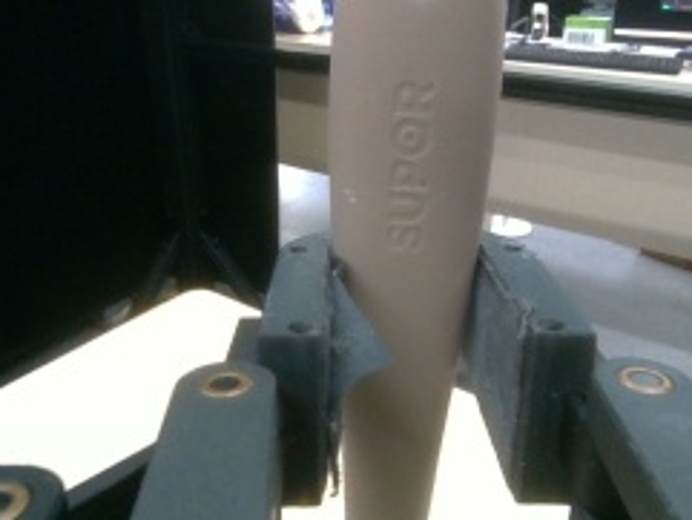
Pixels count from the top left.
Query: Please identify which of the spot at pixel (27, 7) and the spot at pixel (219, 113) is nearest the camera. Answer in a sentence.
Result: Weighing the spot at pixel (27, 7) against the spot at pixel (219, 113) for camera distance, the nearer is the spot at pixel (27, 7).
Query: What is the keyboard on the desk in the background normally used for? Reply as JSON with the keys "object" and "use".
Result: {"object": "keyboard", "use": "typing text and commands into a computer"}
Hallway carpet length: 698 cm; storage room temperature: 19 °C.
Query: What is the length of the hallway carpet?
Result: The hallway carpet is 698 cm long.
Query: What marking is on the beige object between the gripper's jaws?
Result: It has the word "SUPOR" in raised or pressed lettering along its length.
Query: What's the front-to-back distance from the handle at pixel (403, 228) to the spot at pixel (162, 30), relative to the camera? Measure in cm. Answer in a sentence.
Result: The spot at pixel (162, 30) is more remote from the camera than the handle at pixel (403, 228) by 128.3cm.
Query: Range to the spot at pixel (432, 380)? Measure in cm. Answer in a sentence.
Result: The spot at pixel (432, 380) has a depth from the camera of 10.1cm.
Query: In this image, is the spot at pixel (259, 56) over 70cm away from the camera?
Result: Yes
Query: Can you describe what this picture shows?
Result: A dark gripper holds a beige handle-like object upright above a bright white surface, with a desk in the background.
